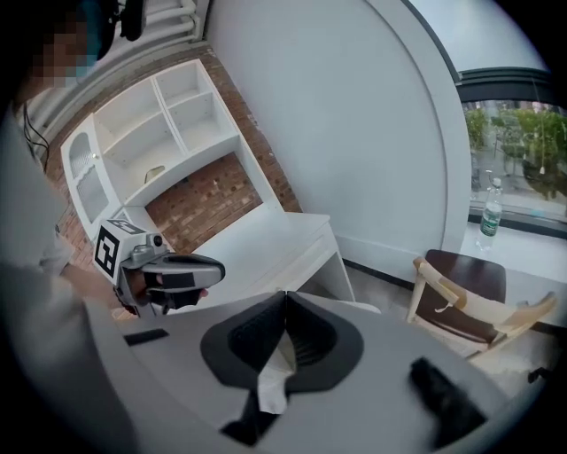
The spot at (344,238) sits 100.6 cm from the camera.
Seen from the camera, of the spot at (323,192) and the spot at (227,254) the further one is the spot at (323,192).
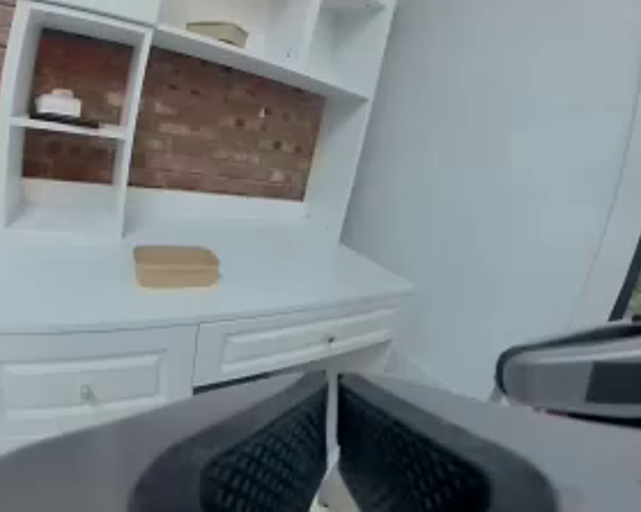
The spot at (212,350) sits 63.8 cm from the camera.
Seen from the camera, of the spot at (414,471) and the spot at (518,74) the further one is the spot at (518,74).
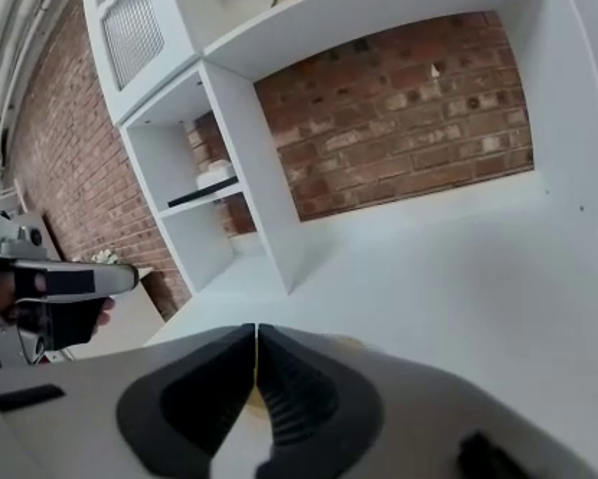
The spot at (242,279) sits 57.6 cm from the camera.
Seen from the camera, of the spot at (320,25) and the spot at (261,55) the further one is the spot at (261,55).
